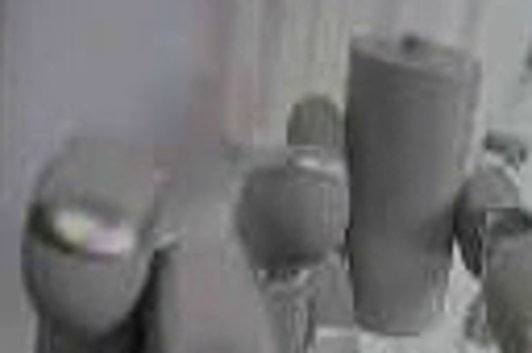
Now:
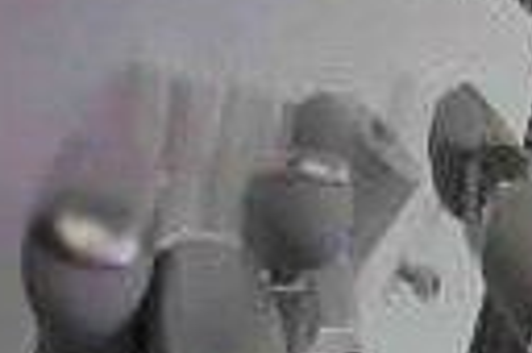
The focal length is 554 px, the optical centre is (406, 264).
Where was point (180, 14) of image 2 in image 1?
out of view
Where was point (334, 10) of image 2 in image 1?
out of view
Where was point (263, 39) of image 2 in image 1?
out of view
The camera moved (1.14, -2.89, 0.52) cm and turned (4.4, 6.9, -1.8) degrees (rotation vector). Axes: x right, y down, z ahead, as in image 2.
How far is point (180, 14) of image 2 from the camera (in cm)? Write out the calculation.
Match in image 1: out of view, so can't triangulate
Depth ≈ 13.4 cm
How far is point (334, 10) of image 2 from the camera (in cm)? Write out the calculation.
Match in image 1: out of view, so can't triangulate
Depth ≈ 18.0 cm
